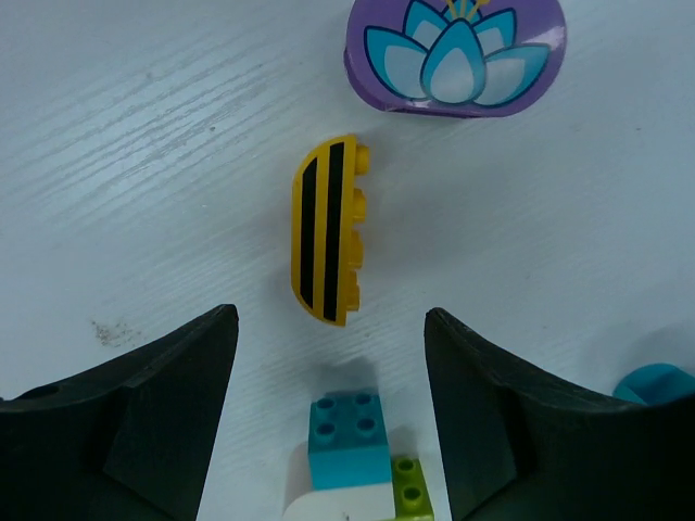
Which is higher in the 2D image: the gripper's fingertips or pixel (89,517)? The gripper's fingertips.
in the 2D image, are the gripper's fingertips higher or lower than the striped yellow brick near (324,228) Lower.
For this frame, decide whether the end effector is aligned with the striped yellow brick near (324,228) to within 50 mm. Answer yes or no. Yes.
